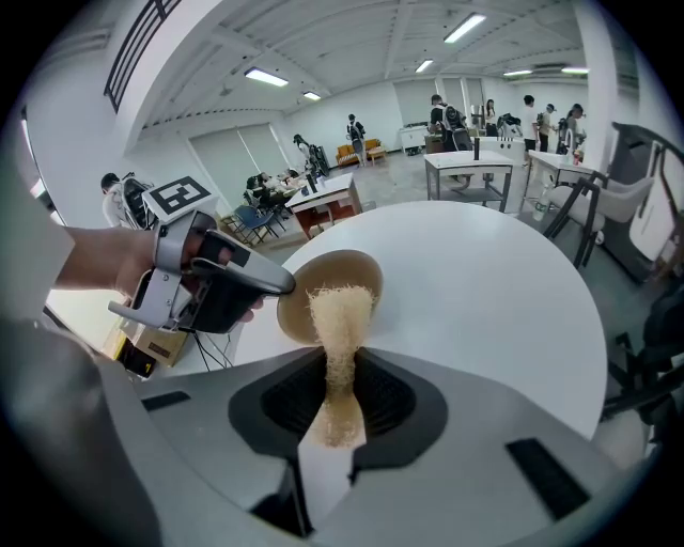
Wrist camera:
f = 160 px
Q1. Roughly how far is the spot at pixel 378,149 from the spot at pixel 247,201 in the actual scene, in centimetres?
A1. Around 390.1 centimetres.

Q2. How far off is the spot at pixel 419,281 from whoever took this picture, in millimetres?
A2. Around 196 millimetres.

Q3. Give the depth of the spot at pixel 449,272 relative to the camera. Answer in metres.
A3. Somewhere near 0.186 metres.

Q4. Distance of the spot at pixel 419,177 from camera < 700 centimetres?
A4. Yep

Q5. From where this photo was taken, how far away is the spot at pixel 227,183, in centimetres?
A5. The depth is 274.5 centimetres.

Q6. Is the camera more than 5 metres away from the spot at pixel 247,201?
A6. Nope

